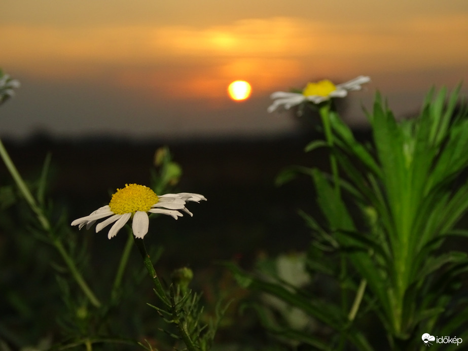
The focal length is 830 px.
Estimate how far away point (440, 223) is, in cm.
18.4
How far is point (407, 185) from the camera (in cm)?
18.0
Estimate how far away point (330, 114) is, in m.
0.186
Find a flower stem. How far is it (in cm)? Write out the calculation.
Location: (329, 141)
Edges: (324, 103), (338, 198)
Size in the image = √((338 − 324)² + (198 − 103)²) = 96 px
Real size ≈ 2.1 cm
Depth = focal length × real size / size in the image = 830 × 2.1 / 96 = 18.2 cm
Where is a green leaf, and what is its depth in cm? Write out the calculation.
Location: (289, 297)
Edges: (224, 265), (342, 322)
Size in the image = √((342 − 224)² + (322 − 265)²) = 131 px
Real size ≈ 2.9 cm
Depth = focal length × real size / size in the image = 830 × 2.9 / 131 = 18.4 cm
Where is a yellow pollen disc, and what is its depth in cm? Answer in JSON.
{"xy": [133, 199], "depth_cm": 13.6}
